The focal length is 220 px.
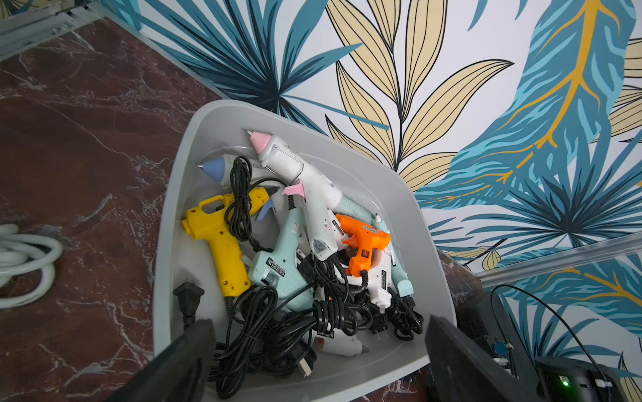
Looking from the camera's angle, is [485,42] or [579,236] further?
[579,236]

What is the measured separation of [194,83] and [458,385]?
46.7 cm

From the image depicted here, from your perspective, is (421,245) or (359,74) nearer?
(359,74)

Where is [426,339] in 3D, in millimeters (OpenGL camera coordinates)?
(46, -56, -97)

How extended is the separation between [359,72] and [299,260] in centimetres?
30.6

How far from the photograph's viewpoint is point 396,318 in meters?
0.396

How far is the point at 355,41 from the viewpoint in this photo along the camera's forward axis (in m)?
0.353

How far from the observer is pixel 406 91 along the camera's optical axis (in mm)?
398

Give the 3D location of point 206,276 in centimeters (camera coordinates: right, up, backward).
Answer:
(-13.1, -8.2, -25.8)

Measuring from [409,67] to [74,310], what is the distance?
1.631 feet

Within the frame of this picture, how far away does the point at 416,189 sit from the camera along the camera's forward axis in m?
0.565

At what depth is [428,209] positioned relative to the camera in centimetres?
61.0

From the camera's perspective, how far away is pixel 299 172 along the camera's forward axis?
32.9 centimetres

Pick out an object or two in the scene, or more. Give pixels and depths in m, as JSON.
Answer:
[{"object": "pink nozzle", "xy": [260, 141], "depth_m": 0.307}, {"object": "pale green glue gun", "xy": [284, 250], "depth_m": 0.288}, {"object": "yellow glue gun", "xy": [215, 236], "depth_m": 0.263}, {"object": "orange glue gun", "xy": [363, 244], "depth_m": 0.348}]

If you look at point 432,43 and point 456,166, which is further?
point 456,166

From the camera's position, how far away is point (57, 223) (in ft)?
0.691

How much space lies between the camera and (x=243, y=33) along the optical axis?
361 millimetres

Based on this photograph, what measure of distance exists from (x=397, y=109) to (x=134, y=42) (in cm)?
44.3
